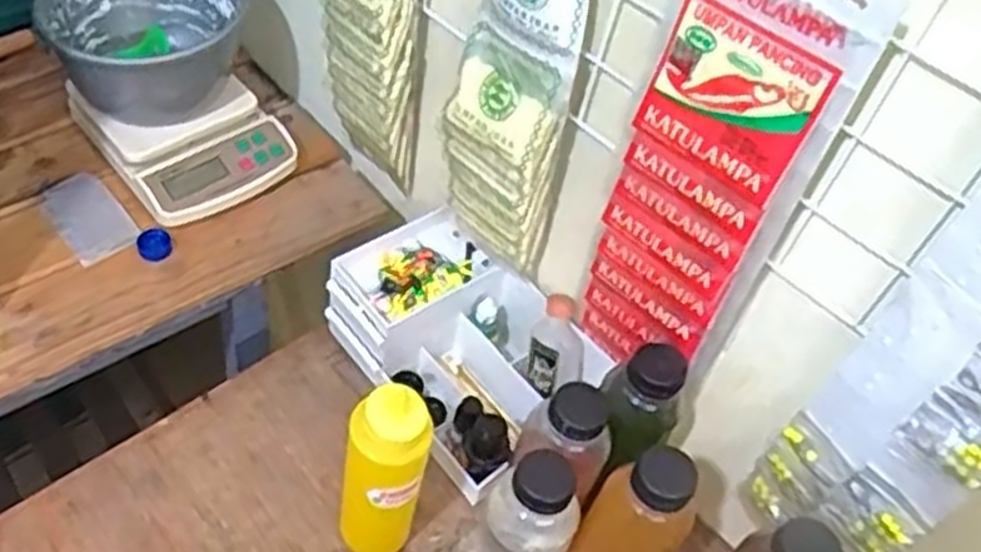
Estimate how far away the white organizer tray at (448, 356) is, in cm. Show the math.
Edge pixels: (332, 259), (506, 472)
Actual size ≈ 25.2 cm
Size in the image = √((506 - 332)² + (472 - 259)²) = 275 px
Focal length ≈ 920 px
Depth = focal length × actual size / size in the image = 920 × 25.2 / 275 = 84.3 cm
